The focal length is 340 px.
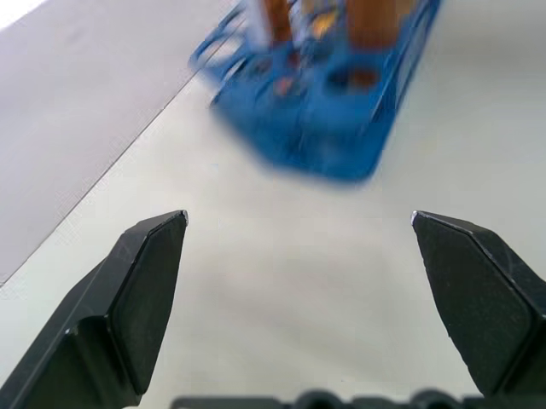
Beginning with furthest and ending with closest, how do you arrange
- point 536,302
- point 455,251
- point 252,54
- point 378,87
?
point 252,54
point 378,87
point 455,251
point 536,302

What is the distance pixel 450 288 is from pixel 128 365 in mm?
76

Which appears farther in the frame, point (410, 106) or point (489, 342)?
point (410, 106)

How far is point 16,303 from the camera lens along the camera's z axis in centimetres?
20.4

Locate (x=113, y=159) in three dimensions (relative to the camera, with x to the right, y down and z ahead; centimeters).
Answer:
(-12.2, -3.6, 26.2)

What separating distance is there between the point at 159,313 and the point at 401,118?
0.185 m

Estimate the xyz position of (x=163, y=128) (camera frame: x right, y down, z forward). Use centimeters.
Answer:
(-8.5, -6.1, 26.8)

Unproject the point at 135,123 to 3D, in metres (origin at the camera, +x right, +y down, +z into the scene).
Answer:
(-0.114, -0.069, 0.283)

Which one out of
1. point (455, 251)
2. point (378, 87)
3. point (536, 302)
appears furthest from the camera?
point (378, 87)

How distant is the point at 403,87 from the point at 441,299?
0.168 metres

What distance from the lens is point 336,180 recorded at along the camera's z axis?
192 mm

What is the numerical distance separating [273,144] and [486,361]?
0.526 feet

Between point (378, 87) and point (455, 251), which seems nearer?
point (455, 251)

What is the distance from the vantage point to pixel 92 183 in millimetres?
252

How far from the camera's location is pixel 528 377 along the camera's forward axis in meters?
0.062

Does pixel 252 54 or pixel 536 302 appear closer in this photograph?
pixel 536 302

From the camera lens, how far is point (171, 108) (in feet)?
0.920

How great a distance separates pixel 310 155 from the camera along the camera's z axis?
0.194m

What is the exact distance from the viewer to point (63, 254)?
0.218m

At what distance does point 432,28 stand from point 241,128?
168 mm

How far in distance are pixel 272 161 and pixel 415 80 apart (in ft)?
0.368

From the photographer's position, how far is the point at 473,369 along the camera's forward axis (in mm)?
75

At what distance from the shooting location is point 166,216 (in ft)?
0.302
